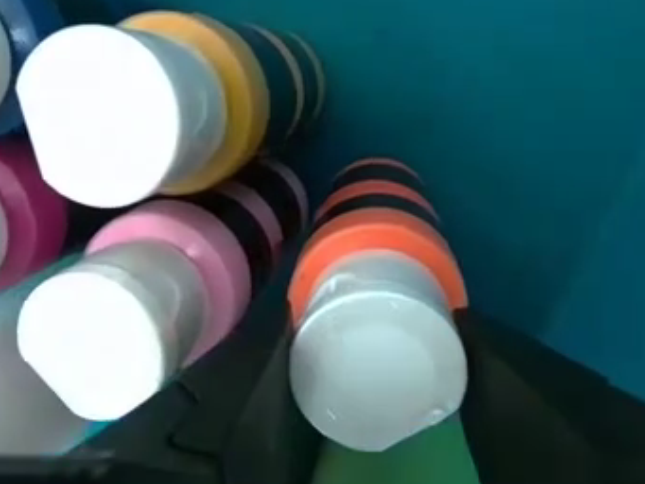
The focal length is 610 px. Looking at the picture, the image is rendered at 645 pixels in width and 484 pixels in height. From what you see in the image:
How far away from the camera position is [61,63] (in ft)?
0.282

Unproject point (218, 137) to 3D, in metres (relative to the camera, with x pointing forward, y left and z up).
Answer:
(0.105, 0.018, 0.018)

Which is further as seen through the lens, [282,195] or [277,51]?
[282,195]

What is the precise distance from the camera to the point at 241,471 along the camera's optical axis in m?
0.068

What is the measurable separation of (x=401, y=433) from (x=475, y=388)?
13 mm

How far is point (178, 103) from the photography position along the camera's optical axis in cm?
8.7

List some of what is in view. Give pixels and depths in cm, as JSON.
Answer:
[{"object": "upright orange-and-black bottle", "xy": [373, 256], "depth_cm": 10.5}]

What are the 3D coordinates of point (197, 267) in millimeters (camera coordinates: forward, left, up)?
(118, 24, -5)

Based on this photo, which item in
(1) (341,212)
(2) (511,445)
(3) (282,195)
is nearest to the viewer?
(2) (511,445)

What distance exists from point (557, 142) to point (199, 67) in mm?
115

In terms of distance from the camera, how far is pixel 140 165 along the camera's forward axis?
8.9 cm

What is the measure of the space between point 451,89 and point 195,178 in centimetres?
9.5

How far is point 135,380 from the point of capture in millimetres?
99

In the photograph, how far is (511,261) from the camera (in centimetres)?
18.5

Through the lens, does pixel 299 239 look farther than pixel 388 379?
Yes

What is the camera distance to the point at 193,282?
114mm

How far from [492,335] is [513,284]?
0.100 metres

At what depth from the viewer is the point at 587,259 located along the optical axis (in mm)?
180
